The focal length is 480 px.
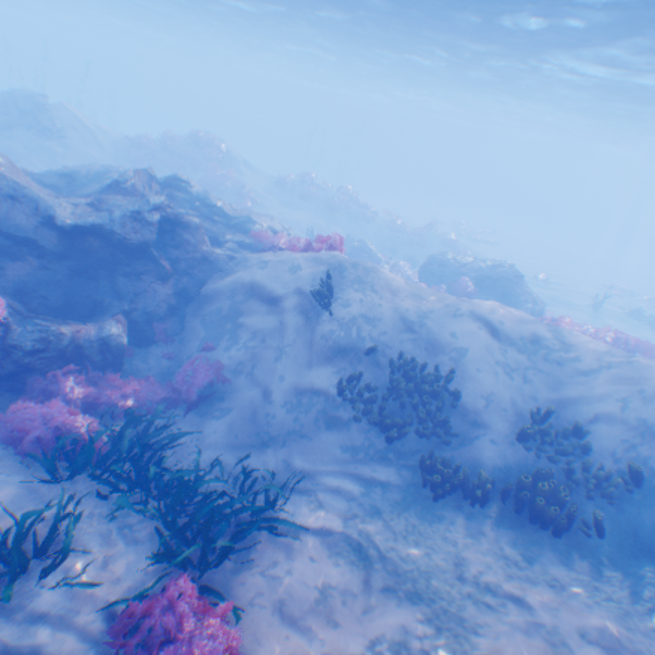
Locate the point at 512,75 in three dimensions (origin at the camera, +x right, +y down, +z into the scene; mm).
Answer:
(12587, -17301, 31762)

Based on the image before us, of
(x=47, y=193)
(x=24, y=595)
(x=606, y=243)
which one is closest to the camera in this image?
(x=24, y=595)

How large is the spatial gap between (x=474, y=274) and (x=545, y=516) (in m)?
14.4

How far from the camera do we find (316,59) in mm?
45461

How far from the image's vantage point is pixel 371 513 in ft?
29.6

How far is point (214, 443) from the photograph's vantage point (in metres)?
10.2

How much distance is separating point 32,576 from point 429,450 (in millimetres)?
7054

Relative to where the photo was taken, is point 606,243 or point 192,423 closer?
point 192,423

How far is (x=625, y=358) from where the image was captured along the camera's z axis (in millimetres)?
11300

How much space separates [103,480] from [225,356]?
412 cm

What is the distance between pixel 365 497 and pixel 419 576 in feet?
6.25

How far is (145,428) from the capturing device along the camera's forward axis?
9.74m

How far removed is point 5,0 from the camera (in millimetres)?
58700

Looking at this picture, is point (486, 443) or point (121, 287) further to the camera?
point (121, 287)

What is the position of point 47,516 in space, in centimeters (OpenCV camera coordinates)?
(-432, 287, 749)

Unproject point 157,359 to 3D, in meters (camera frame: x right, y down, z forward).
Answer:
(-4.14, 0.74, 11.62)

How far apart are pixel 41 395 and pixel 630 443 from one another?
1143 cm

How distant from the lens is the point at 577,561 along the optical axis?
8.36 m

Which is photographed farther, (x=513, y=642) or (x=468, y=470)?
(x=468, y=470)

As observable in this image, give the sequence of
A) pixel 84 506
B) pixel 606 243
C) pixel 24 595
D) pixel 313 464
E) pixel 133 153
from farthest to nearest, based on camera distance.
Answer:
pixel 606 243 → pixel 133 153 → pixel 313 464 → pixel 84 506 → pixel 24 595

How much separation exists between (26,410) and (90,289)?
3.74m

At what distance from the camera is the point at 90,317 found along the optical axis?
1106cm

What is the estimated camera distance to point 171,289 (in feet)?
39.9
